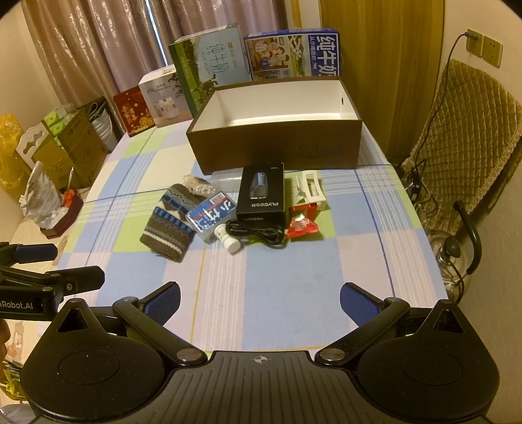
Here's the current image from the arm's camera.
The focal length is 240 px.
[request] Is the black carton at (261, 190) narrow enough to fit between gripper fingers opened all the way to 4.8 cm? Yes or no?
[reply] No
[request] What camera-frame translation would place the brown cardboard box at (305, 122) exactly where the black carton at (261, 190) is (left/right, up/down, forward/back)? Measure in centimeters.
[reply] 7.8 cm to the left; 12.4 cm down; 1.2 cm forward
